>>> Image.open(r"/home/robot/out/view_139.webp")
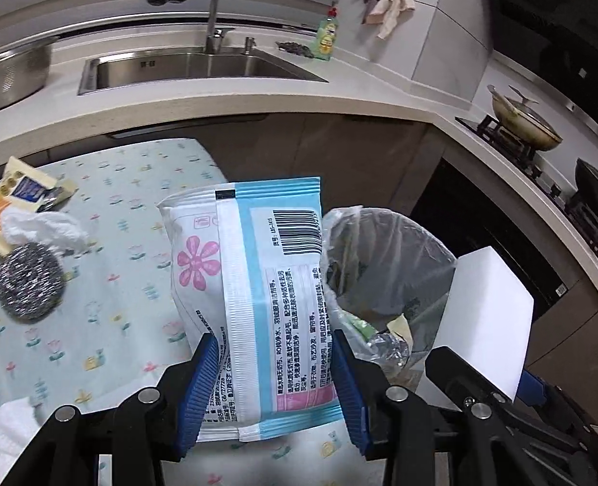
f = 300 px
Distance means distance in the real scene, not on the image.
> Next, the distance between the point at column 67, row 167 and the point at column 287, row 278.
0.421 m.
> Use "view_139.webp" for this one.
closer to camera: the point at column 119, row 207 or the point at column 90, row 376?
The point at column 90, row 376.
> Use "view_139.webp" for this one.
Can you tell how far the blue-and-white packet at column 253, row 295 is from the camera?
0.106 m.
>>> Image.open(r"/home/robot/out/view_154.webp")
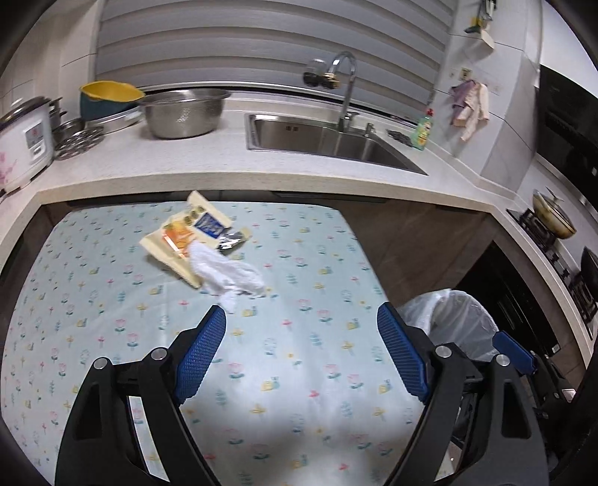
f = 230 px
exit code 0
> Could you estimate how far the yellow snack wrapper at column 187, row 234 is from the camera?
0.311 m.
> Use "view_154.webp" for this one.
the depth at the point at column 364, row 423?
0.191 m.
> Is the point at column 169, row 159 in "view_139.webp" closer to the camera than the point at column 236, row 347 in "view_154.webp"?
No.
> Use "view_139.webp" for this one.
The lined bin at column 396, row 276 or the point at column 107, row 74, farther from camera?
The point at column 107, row 74.
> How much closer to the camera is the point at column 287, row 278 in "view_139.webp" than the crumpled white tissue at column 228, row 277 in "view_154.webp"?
0.156 m.
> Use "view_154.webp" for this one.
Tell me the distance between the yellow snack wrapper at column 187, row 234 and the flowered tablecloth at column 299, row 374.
0.245 m.
